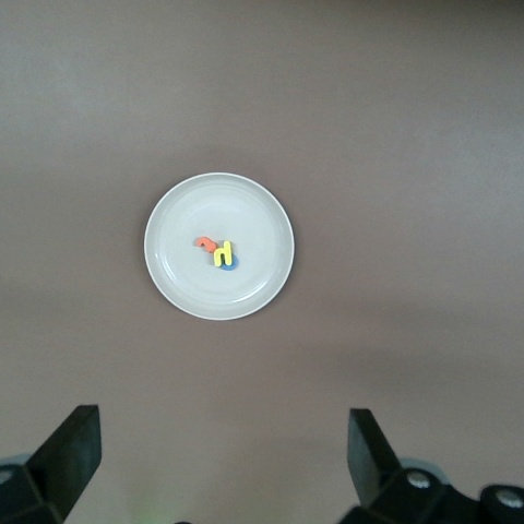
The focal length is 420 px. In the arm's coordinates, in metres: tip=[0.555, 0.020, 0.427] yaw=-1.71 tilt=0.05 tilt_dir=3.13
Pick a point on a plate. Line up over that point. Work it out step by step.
Plate: pixel (213, 210)
Going straight down, the gripper lands at: (242, 256)
Offset right in the picture ≈ -0.038 m
Offset up in the picture ≈ 0.063 m
Picture right, in the arm's axes = (cos(yaw), sin(yaw)) = (cos(-1.71), sin(-1.71)) = (-0.139, -0.990)
Picture up, in the arm's axes = (-sin(yaw), cos(yaw)) = (0.990, -0.139)
Move = offset right × picture right + offset up × picture up = -0.038 × (-0.139, -0.990) + 0.063 × (0.990, -0.139) = (0.068, 0.029) m
Goal = tip + move = (0.555, 0.020) + (0.068, 0.029) = (0.623, 0.049) m
Length of the move = √(0.068² + 0.029²) = 0.074 m
Lined up before the move (within 0.02 m)? 0.074 ≥ 0.02, so no
